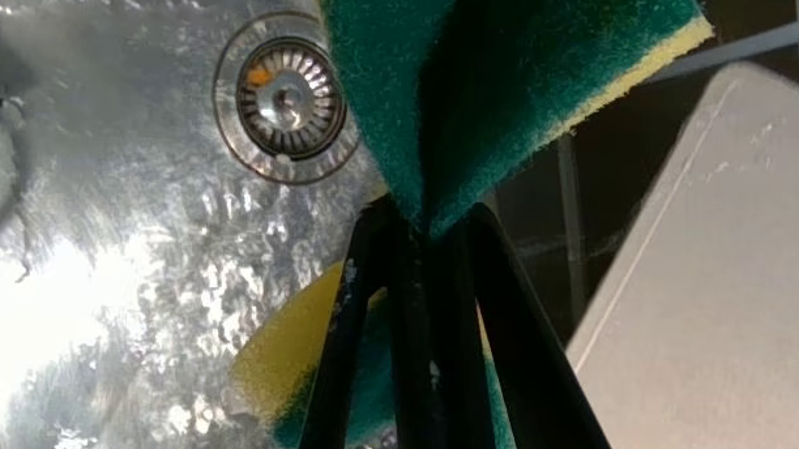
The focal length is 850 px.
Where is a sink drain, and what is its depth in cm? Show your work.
Position in the image: (281, 112)
Opposite edges: (251, 22), (306, 181)
Size in pixels = √((306 - 251)² + (181 - 22)²) = 168 px
Physical size ≈ 10.7 cm
Distance = focal length · physical size / size in pixels = 850 · 10.7 / 168 = 54.1 cm
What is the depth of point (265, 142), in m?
0.547
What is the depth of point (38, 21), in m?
0.475
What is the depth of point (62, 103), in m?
0.483
